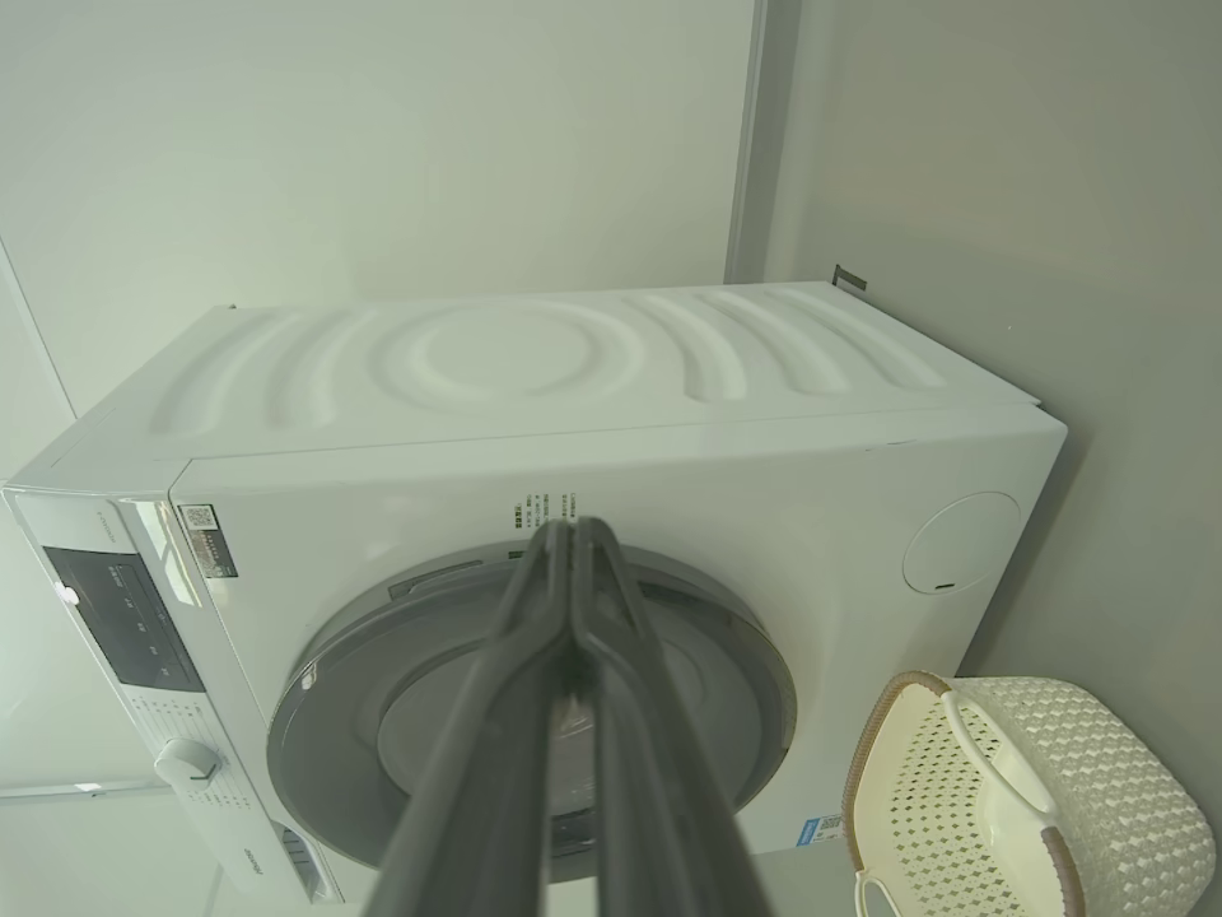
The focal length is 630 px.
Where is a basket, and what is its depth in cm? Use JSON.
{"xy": [1024, 813], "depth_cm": 40.2}
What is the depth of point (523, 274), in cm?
97.9
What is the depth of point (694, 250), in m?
0.990
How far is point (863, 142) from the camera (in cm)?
77.9
